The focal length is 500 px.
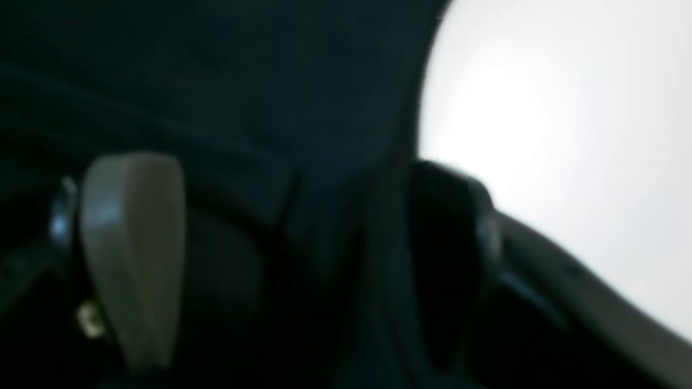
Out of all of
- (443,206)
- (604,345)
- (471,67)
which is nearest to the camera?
(604,345)

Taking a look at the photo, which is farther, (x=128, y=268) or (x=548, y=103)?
(x=548, y=103)

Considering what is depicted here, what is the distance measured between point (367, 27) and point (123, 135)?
0.063 metres

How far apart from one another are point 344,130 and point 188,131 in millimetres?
37

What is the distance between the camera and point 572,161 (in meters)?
0.156

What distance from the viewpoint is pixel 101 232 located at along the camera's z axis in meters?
0.075

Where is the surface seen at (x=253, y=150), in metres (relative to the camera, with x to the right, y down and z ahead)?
(-0.022, -0.010, 0.118)

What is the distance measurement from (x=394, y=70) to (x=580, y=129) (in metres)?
0.066

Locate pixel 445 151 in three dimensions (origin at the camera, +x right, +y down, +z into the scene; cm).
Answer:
(2.7, -1.2, 14.6)

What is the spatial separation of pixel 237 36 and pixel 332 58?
0.023m

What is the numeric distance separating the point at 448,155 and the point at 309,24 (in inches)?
2.09

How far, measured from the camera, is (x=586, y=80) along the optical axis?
0.158 m

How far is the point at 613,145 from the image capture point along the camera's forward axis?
0.524 ft

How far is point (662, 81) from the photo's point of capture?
6.48 inches

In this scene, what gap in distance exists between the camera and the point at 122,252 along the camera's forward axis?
76mm

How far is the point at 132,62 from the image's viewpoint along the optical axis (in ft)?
0.373

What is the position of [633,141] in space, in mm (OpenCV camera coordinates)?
(85, -15, 161)

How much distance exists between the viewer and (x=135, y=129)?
11.2 cm

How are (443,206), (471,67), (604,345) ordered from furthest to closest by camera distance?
(471,67), (443,206), (604,345)

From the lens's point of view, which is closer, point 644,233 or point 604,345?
point 604,345

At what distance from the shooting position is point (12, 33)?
0.108m

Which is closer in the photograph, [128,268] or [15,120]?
[128,268]
